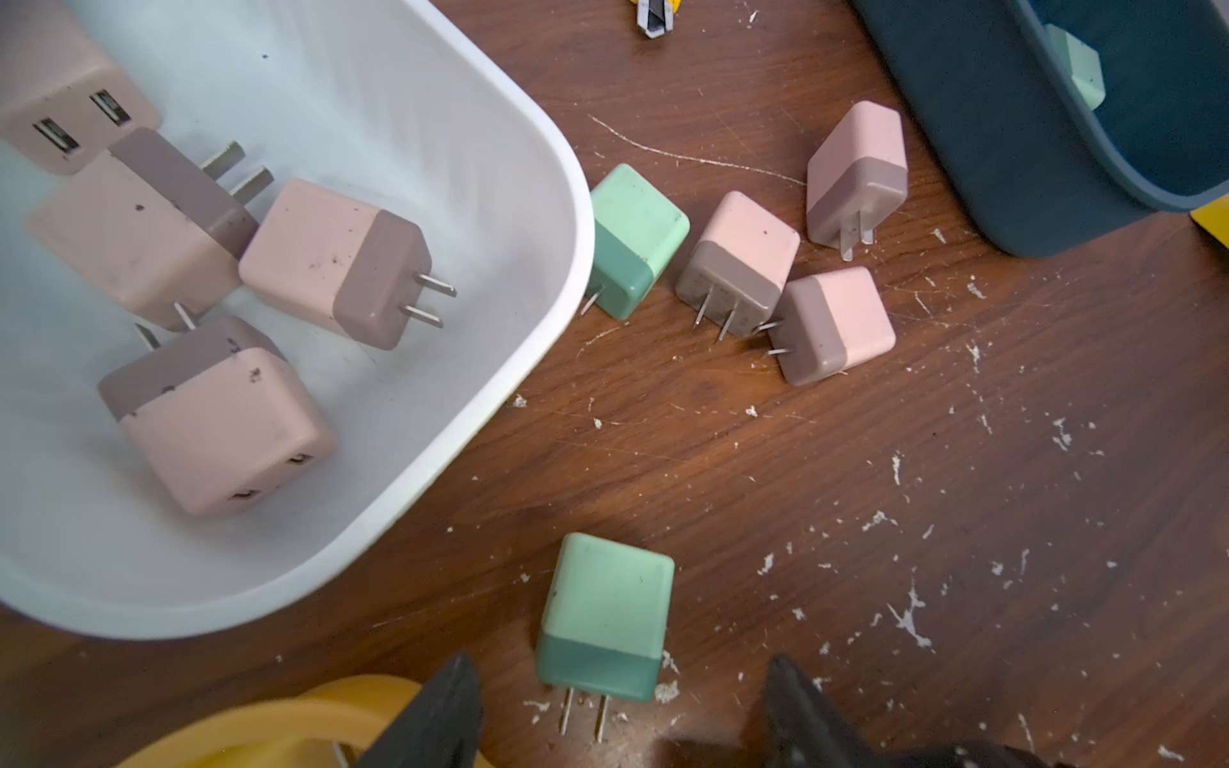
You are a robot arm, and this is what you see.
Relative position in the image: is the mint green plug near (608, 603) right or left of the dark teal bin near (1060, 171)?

Left.

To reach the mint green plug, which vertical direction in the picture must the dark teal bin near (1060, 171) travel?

Down.

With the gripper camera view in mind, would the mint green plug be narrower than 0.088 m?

Yes.

